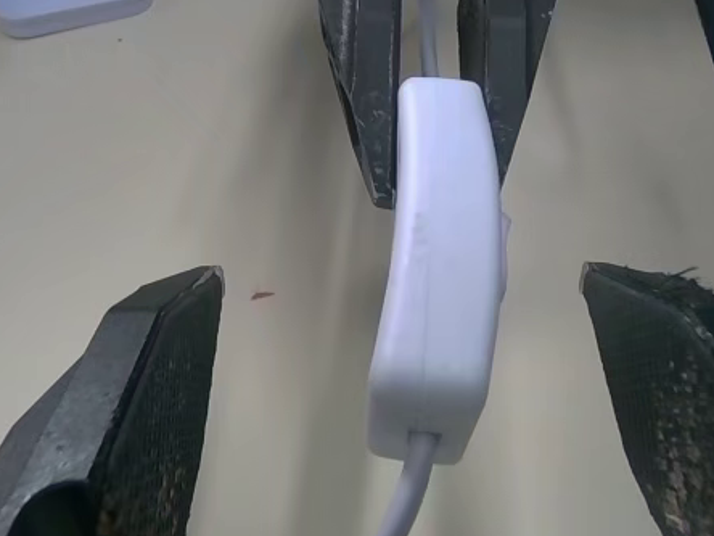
- depth of the spot at (195, 311) (centimetres): 8.7
- est. distance the switch at (441, 268) to the spot at (188, 26) (centimetres): 25.5
- measured depth of the spot at (470, 319) (centimetres): 8.1
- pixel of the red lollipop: Can't see any red lollipop
